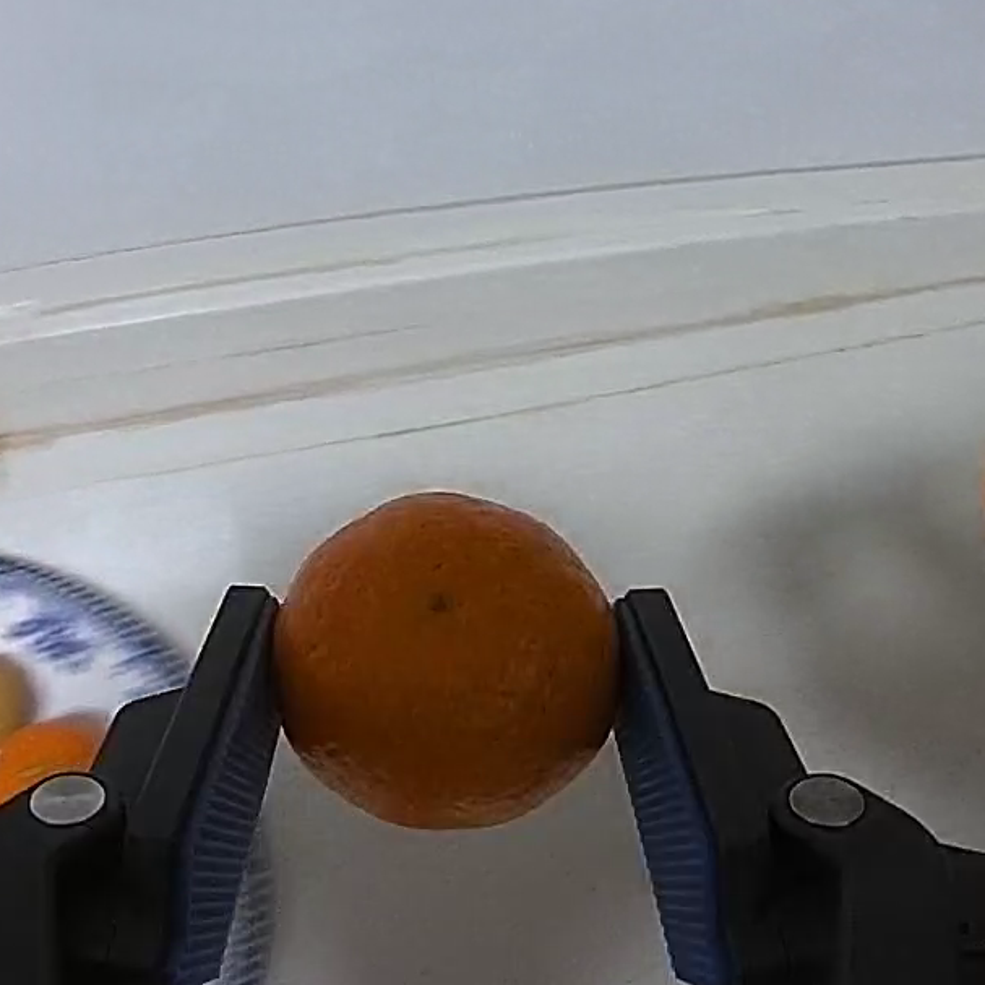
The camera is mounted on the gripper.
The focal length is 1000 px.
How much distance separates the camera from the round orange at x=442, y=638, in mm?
approximately 99 mm

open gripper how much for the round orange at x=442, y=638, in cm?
approximately 3.8 cm

